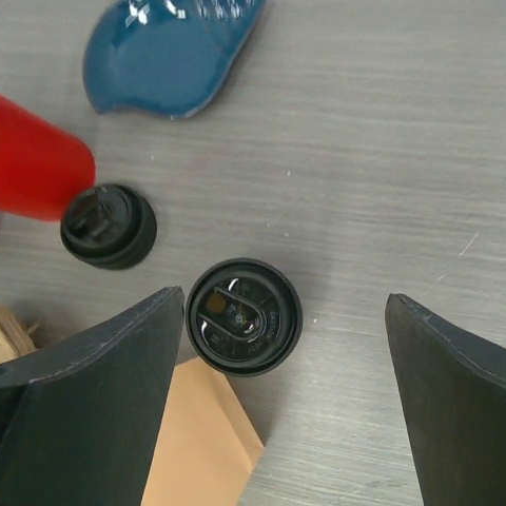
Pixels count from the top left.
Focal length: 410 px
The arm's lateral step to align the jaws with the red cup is 24.0 cm left.
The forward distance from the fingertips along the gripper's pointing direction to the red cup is 20.9 cm.
